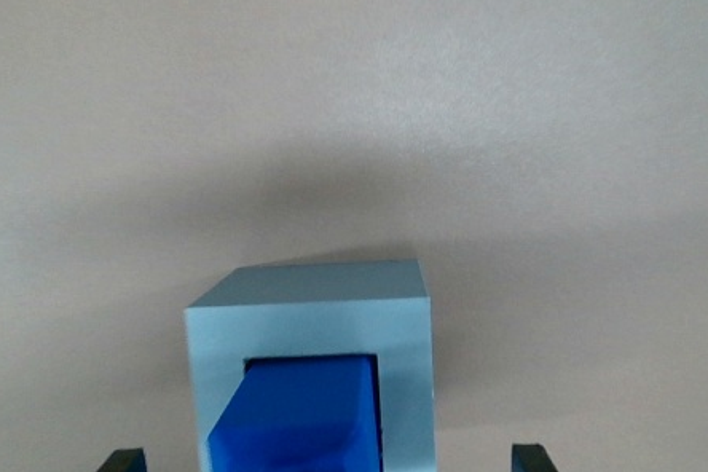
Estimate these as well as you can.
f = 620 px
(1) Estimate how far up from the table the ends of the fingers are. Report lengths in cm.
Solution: About 14.7 centimeters.
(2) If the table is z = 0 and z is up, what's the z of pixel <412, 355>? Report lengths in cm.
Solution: About 7.6 centimeters.
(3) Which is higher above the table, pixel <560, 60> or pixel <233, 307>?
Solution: Pixel <233, 307>.
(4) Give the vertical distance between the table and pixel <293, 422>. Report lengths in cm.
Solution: About 12.8 centimeters.
